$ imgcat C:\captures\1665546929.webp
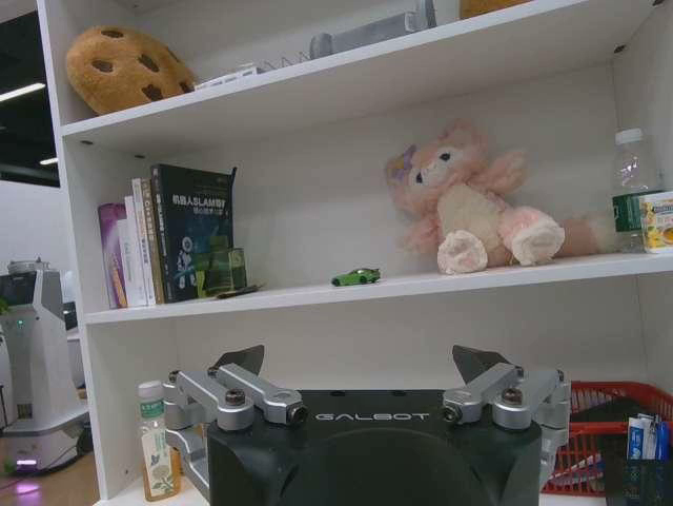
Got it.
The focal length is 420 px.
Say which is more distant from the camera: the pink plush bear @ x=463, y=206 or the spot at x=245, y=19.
The spot at x=245, y=19 is the more distant one.
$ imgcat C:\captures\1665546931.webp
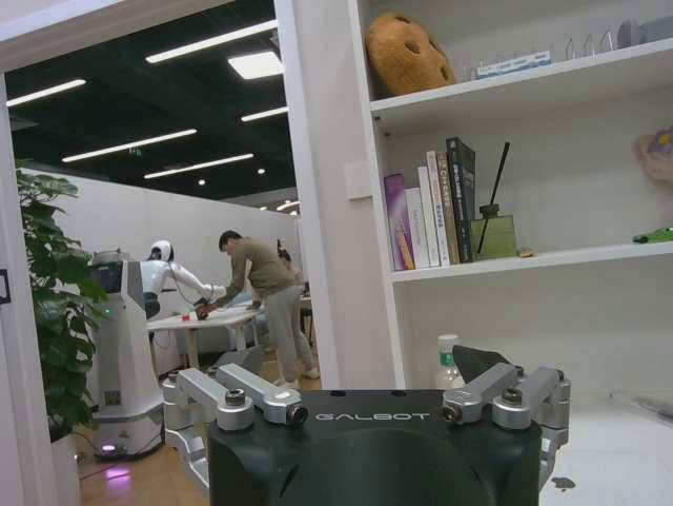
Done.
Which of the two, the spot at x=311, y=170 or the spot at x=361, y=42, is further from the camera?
The spot at x=311, y=170 sits farther back.
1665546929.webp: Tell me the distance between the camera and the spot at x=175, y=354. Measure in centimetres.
It's roughly 97.7 centimeters from the lens.
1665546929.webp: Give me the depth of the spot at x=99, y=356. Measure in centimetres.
I'd say 77.3 centimeters.
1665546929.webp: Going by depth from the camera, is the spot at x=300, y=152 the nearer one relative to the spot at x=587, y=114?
No
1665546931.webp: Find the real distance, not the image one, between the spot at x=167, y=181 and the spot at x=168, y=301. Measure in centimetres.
roughly 339.3 centimeters
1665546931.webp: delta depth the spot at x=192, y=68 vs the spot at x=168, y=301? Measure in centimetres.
103.3 centimeters farther.
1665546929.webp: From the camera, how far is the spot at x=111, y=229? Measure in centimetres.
Roughly 80.2 centimeters.
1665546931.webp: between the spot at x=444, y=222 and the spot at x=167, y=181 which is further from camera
I think the spot at x=167, y=181.
